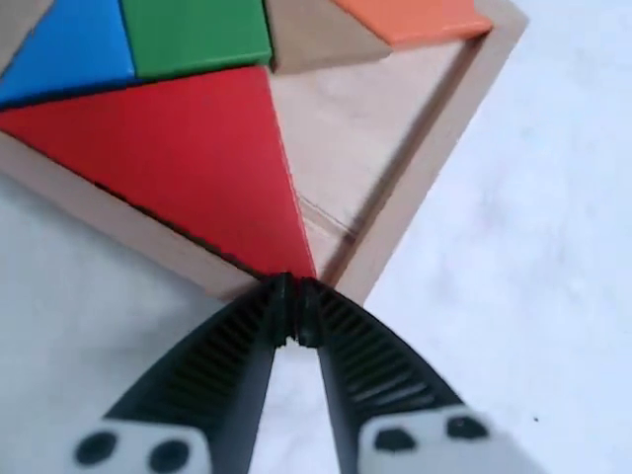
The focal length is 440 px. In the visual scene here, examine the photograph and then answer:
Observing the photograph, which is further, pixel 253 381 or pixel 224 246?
pixel 224 246

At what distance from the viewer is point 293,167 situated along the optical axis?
0.14 meters

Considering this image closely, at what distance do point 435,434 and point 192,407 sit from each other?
45 mm

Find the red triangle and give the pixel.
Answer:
[178, 149]

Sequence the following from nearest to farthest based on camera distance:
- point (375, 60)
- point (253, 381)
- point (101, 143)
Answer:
point (253, 381)
point (101, 143)
point (375, 60)

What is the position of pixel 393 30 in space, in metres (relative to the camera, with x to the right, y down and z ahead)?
(0.022, -0.067, 0.144)

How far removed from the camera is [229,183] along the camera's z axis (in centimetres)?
13.1

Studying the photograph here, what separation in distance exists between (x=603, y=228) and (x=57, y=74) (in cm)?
19.1

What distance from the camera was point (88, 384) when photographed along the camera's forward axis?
0.420 ft

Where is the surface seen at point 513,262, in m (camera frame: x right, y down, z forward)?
(0.068, 0.009, 0.161)

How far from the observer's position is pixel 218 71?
13.3 cm

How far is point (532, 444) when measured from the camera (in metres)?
0.16

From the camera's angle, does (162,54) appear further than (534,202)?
No

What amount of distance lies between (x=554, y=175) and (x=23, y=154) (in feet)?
0.57

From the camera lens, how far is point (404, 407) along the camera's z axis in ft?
0.28

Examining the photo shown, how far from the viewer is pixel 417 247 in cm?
15.1

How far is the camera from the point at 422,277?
152 mm

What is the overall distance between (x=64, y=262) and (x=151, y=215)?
0.095 ft
